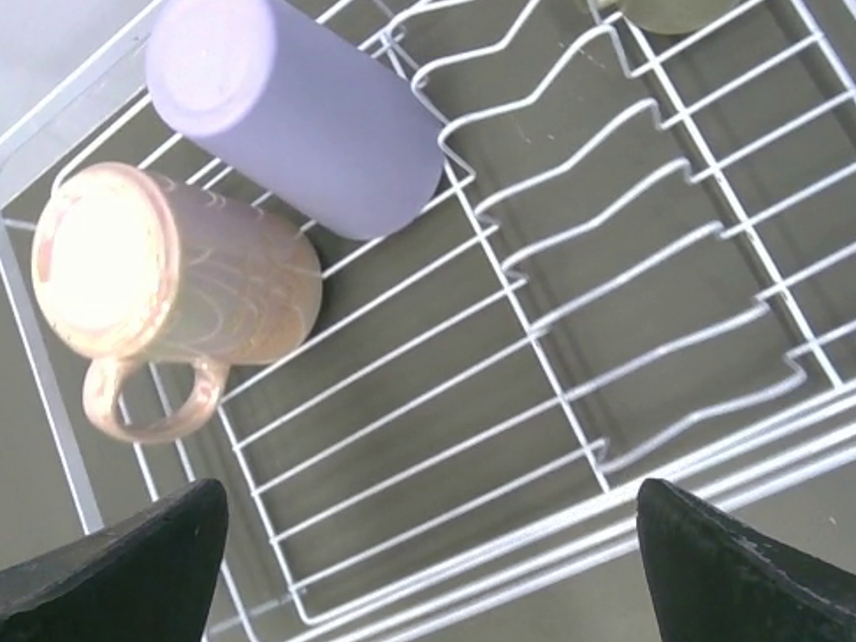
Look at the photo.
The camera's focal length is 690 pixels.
### Is the lilac tumbler farther left than the robot hand?
Yes.

### Hey, how would you shift the lilac tumbler at (255, 81) so it ends up where the dish rack at (703, 261) is? Use the camera's left/right, up/down and forward/back. (in millimeters) Count right and up and forward as positive.
(191, -48, 83)

### If the robot picked up the beige-olive handled mug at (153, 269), which horizontal direction would it need to carry it to reach the dish rack at (703, 261)?
right

### If the gripper moves 80 mm forward, will its fingertips overshoot the beige-olive handled mug?
No.

